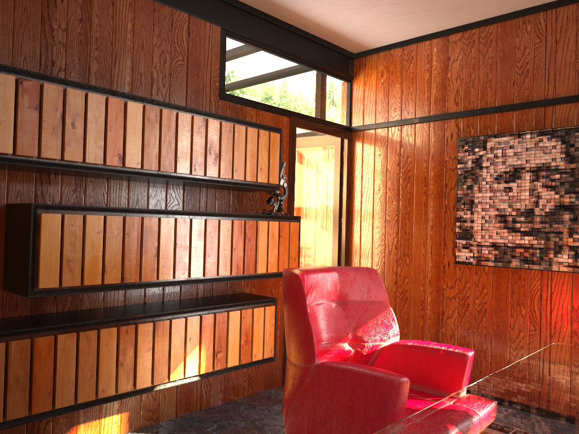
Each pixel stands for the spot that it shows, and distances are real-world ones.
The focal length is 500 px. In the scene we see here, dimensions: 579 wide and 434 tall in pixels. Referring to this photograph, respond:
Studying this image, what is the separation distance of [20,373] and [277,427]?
1.41 meters

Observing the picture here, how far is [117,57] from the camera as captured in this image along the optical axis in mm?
2647

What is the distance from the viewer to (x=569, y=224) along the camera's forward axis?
9.73 feet

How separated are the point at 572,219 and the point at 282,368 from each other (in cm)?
212

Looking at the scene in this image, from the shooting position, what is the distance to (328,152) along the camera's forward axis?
423cm

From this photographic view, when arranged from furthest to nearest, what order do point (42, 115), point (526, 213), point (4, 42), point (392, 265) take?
point (392, 265)
point (526, 213)
point (4, 42)
point (42, 115)

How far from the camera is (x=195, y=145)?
8.62 feet

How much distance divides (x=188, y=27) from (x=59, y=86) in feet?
3.58

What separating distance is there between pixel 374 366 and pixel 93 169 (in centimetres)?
154

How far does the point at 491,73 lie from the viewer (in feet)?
11.1

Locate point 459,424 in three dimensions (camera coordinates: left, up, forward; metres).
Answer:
(-0.44, -0.54, 1.30)

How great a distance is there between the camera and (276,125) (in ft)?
11.5

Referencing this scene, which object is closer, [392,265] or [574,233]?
[574,233]

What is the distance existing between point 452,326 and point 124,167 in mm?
2447

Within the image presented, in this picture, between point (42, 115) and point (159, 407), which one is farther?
point (159, 407)

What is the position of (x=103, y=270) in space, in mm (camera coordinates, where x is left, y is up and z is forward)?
(847, -243, 2281)

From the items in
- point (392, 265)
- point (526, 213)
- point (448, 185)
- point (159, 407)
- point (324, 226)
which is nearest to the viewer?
point (159, 407)

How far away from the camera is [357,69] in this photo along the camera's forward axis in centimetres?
414

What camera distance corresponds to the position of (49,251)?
2092mm

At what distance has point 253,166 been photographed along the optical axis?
2929 millimetres

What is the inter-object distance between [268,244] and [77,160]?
1.24 metres

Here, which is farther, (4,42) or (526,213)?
(526,213)

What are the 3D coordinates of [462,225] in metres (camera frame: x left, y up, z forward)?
(-1.18, -0.06, 3.43)
